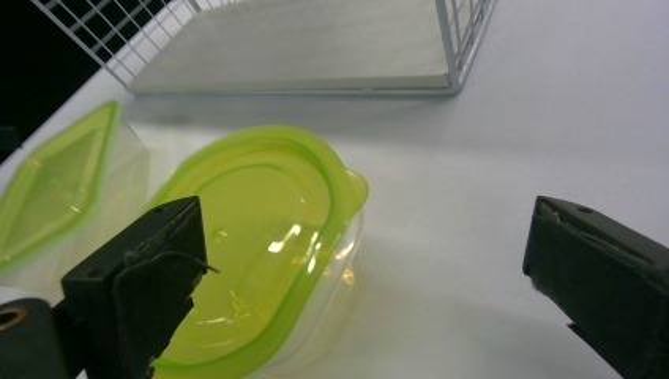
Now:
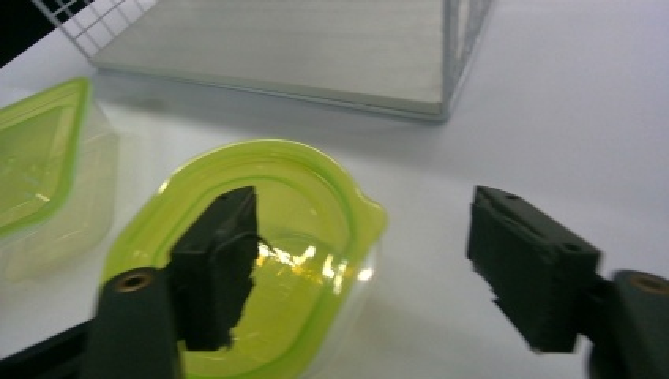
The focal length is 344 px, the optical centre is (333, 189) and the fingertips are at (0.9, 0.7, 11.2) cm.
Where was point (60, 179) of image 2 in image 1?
[89, 191]
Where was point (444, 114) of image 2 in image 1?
[454, 87]
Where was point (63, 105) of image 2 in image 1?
[96, 128]
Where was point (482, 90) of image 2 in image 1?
[496, 57]
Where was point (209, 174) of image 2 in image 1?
[205, 170]
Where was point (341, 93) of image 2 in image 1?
[348, 81]
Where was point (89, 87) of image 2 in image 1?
[117, 109]
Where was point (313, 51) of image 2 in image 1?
[322, 45]
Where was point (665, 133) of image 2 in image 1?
out of view
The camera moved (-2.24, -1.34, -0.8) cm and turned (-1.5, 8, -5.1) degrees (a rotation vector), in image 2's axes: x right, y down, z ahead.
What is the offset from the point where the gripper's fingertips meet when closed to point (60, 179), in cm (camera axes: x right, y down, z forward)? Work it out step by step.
In image 1: (89, 191)
Lens distortion: small
With the camera's turn undone = (89, 191) rotated by (1.5, -8, 5.1) degrees = (9, 155)
Disparity in x = 9 - 60 = -51 px
Pixels from centre = 9 - 333 = -324 px
Depth = (focal length * move right - pixels from centre * move ahead) / disparity = (344 * (-2.24) - (-324) * (-0.8)) / (-51) = (-770.56 - 259.2) / (-51) = -1029.76 / (-51) = 20.2 cm
Right of the camera ≈ -16.2 cm
Down from the camera ≈ -0.6 cm
From the fingertips = (right, down, depth) - fingertips = (-16.2, -0.6, 20.2) - (0.9, 0.7, 11.2) = (-17.1, -1.3, 9.0) cm
Between the fingers? no
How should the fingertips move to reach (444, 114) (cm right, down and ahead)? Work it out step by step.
In image 1: (454, 87)
Lens distortion: small
With the camera's turn undone = (454, 87) rotated by (1.5, -8, 5.1) degrees = (412, 90)
Disparity in x = 412 - 444 = -32 px
Pixels from centre = 412 - 333 = 79 px
Depth = (focal length * move right - pixels from centre * move ahead) / disparity = (344 * (-2.24) - 79 * (-0.8)) / (-32) = (-770.56 - (-63.2)) / (-32) = -707.36 / (-32) = 22.1 cm
Right of the camera = (x - centre x) * depth / focal length = (444 - 333) * 22.1 / 344 = 7.1 cm
Down from the camera = (y - centre y) * depth / focal length = (114 - 189) * 22.1 / 344 = -4.8 cm
From the fingertips = (right, down, depth) - fingertips = (7.1, -4.8, 22.1) - (0.9, 0.7, 11.2) = (6.2, -5.5, 10.9) cm
Between the fingers? no
